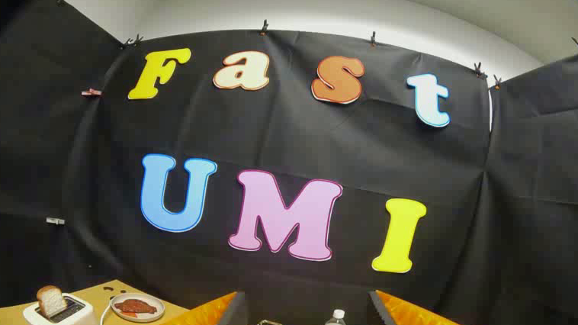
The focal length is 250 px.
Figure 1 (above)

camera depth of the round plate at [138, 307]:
23.4 inches
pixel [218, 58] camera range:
39.0 inches
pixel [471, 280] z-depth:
25.6 inches
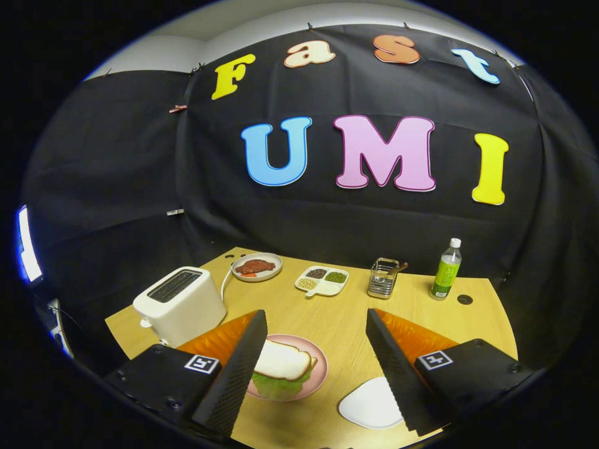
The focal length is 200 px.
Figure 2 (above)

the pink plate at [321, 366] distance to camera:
12.4 inches
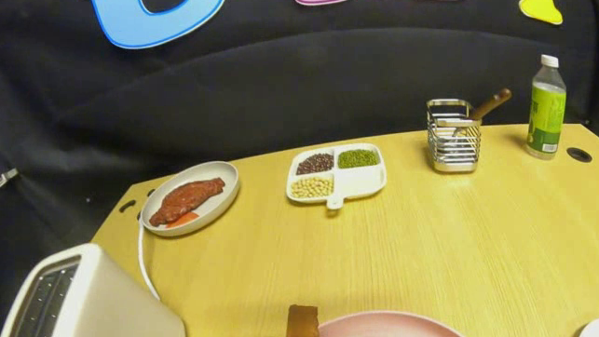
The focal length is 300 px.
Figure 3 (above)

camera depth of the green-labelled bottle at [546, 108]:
14.1 inches
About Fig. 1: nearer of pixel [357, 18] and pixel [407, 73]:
pixel [407, 73]
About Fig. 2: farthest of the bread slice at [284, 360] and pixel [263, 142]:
pixel [263, 142]
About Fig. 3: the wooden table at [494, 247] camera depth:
11.6 inches
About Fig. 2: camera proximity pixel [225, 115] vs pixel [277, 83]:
pixel [277, 83]
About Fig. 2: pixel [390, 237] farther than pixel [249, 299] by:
3.8 inches
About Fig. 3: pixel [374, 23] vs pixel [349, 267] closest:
pixel [349, 267]
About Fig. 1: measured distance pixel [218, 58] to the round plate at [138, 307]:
45.6 inches
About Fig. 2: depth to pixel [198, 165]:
38.5 inches
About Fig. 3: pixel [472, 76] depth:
21.6 inches
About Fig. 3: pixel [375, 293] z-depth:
11.3 inches
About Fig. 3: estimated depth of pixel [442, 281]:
10.9 inches
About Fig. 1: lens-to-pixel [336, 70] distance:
37.6 inches
